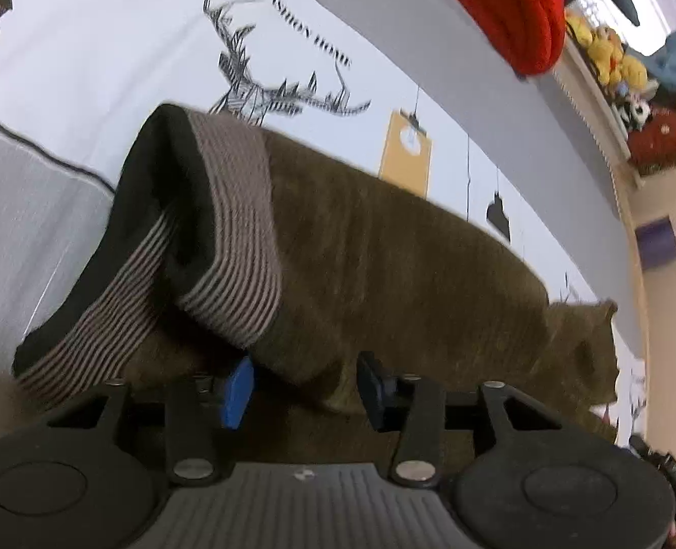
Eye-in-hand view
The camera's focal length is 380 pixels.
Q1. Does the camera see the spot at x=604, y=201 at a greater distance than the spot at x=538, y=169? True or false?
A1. True.

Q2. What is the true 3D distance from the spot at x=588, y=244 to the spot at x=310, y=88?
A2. 72.4 cm.

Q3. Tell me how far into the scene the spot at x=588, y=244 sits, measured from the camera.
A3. 70.9 cm.

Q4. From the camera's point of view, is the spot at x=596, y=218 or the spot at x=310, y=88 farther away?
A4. The spot at x=596, y=218.

